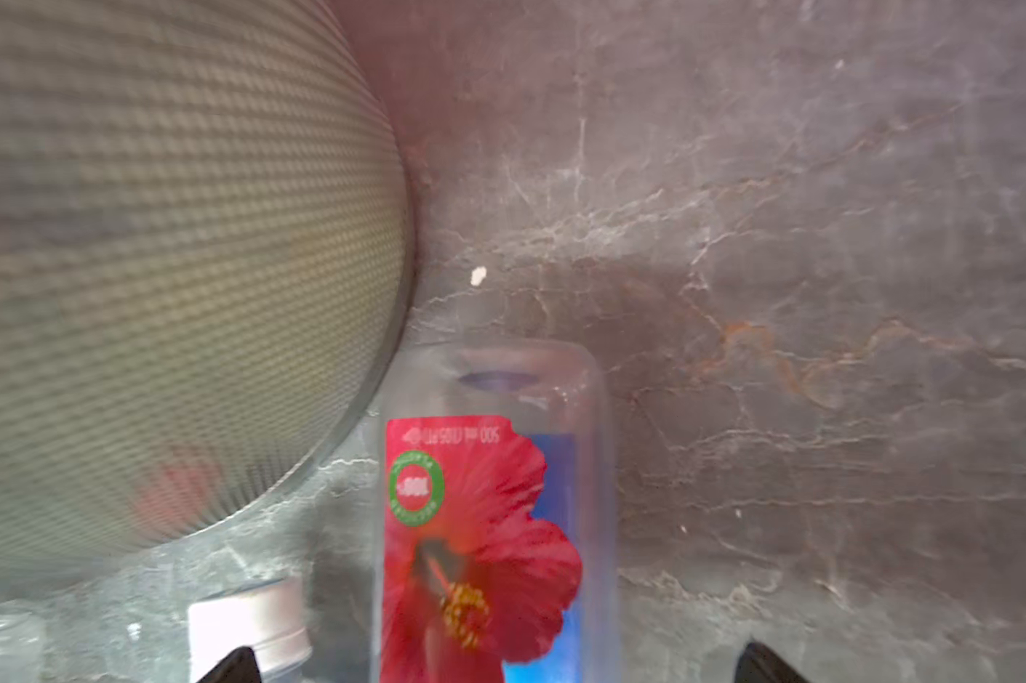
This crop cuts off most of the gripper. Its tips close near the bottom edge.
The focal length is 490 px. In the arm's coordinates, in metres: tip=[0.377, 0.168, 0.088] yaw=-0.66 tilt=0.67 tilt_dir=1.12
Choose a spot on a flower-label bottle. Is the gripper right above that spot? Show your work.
Flower-label bottle: pixel (481, 564)
Going straight down, the gripper lands at: (500, 666)
Error right in the picture ≈ -0.005 m
Error up in the picture ≈ 0.019 m
Picture right, in the arm's axes = (cos(yaw), sin(yaw)) = (cos(-0.66), sin(-0.66)) = (0.790, -0.613)
Picture up, in the arm's axes = (-sin(yaw), cos(yaw)) = (0.613, 0.790)
Move = error right × picture right + error up × picture up = -0.005 × (0.790, -0.613) + 0.019 × (0.613, 0.790) = (0.008, 0.018) m
New position = tip + move = (0.377, 0.168) + (0.008, 0.018) = (0.385, 0.186) m
Length of the move = √(0.008² + 0.018²) = 0.01970 m
Lined up (within 0.02 m)? 0.01970 < 0.02, so yes
